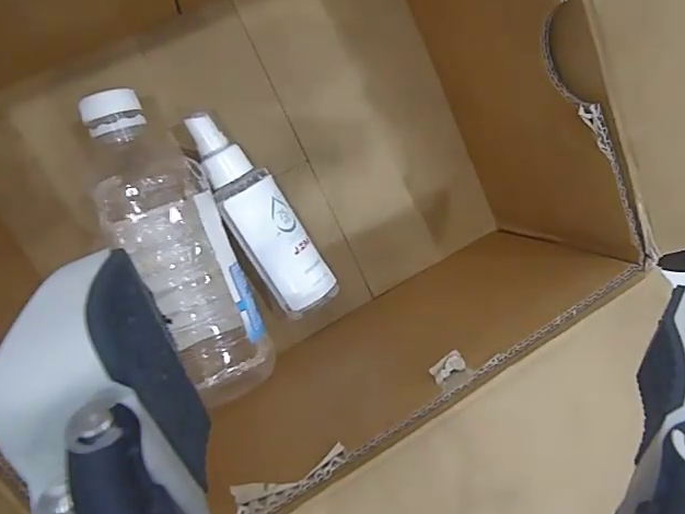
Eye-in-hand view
Question: Please, the length of the spray bottle (cm)? Roughly is fine.
Answer: 14

Question: I'm curious how wide the spray bottle is. I need it in cm. Roughly is fine.
Answer: 4

Question: I want to know how far the spray bottle is from the camera. I need it in cm. Roughly is fine.
Answer: 32

Question: What's the range from the camera to the cardboard box (cm)? Roughly is fine.
Answer: 33

